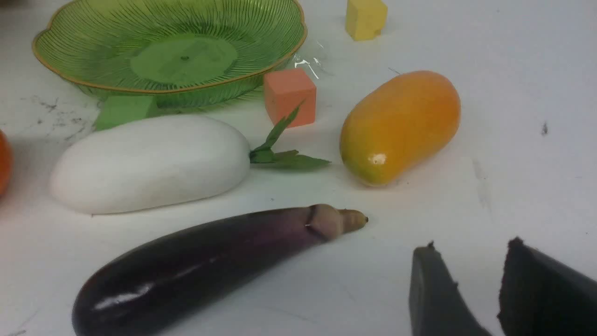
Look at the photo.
Is the point at (375, 107) at a shallower depth than the point at (487, 67)? Answer yes or no. Answer: yes
i need the depth for the point at (331, 252) Answer: 262 millimeters
i need the depth for the point at (467, 268) Answer: 255 millimeters
